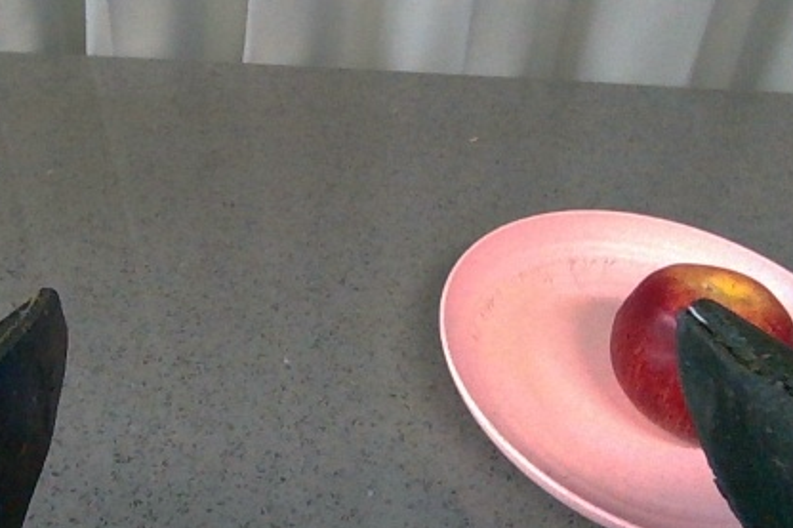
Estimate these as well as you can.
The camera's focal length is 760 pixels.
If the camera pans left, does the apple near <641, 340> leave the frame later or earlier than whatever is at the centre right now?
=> earlier
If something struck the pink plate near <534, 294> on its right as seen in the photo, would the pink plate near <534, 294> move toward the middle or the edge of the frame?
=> the middle
